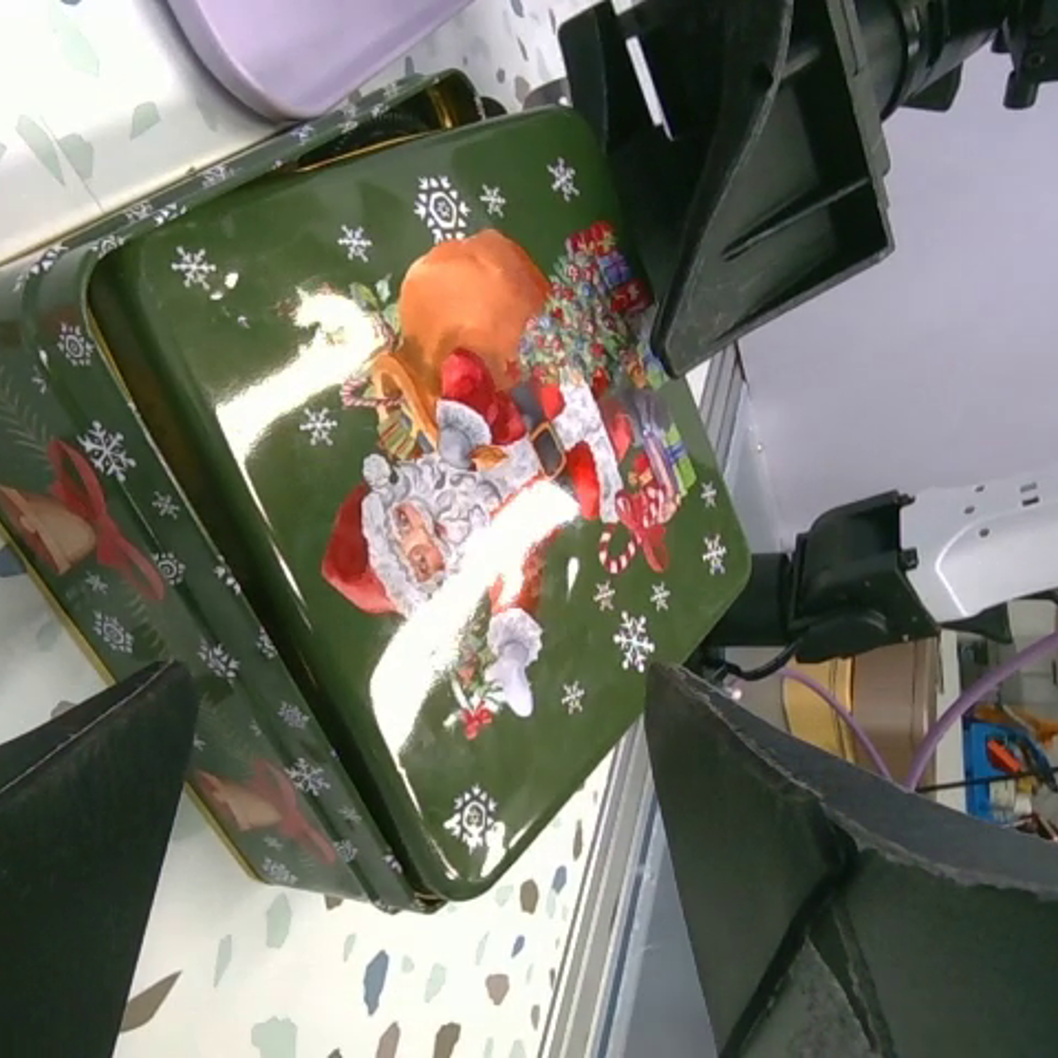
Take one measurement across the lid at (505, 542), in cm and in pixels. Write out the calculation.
Physical size ≈ 15.9 cm
Edge pixels: (313, 172), (611, 745)
Size in pixels = √((611 − 313)² + (745 − 172)²) = 646 px
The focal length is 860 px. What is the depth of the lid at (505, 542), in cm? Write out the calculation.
Depth = focal length × physical size ÷ size in pixels = 860 × 15.9 ÷ 646 = 21.2 cm
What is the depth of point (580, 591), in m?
0.23
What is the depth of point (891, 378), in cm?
75.3
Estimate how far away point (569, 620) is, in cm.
22.5
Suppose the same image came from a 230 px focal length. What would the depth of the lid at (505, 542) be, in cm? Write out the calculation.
Depth = focal length × physical size ÷ size in pixels = 230 × 15.9 ÷ 646 = 5.7 cm
